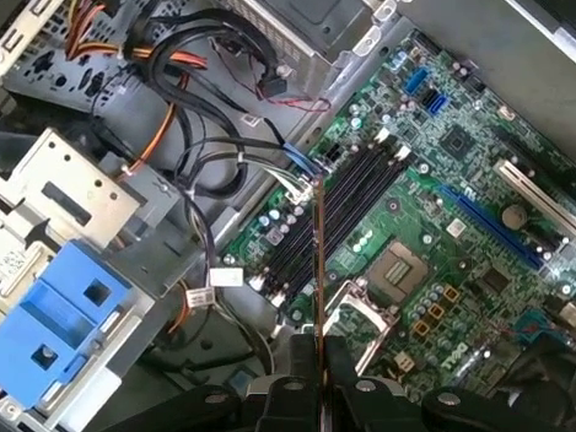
Figure out the length of the blue bracket @ column 39, row 349. (in m) Leave out the unit. 0.084
How broad is the blue bracket @ column 39, row 349 in m? Leave out the unit. 0.045
Could you tell me how far apart the blue bracket @ column 39, row 349 and the green motherboard @ column 462, row 220 really are in m? Leave out the unit. 0.313
Depth reading at the green motherboard in m? Leave out the unit. 0.393
